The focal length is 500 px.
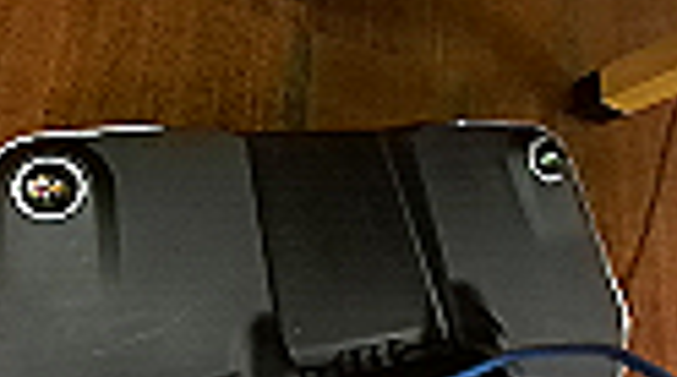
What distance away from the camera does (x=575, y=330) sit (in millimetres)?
565

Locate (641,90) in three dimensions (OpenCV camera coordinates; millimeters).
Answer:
(608, -198, 1024)

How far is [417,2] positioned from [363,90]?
27.4 centimetres

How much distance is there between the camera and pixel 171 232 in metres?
0.432

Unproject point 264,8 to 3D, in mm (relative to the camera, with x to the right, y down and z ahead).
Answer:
(-127, -310, 844)

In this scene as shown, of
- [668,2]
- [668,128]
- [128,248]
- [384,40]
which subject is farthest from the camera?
[668,2]

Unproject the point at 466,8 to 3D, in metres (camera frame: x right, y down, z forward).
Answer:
(0.273, -0.386, 1.071)

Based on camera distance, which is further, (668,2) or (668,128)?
(668,2)

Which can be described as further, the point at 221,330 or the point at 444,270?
the point at 444,270

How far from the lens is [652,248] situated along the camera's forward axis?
1066 mm

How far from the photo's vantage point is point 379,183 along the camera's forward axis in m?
0.565

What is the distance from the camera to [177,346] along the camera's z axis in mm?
404

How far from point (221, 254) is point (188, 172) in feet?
0.272

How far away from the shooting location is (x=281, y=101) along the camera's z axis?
0.799m

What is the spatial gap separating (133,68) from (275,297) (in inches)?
17.64

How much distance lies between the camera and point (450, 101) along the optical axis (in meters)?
1.007

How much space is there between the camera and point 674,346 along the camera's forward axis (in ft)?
3.415

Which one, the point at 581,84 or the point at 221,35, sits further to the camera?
the point at 581,84

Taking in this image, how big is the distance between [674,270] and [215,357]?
1.047 meters

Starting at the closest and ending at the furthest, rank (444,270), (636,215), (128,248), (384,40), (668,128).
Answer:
(128,248), (444,270), (384,40), (636,215), (668,128)

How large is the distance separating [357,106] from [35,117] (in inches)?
19.43

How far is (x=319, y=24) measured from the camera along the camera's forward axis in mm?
879

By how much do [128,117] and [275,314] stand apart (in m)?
0.417
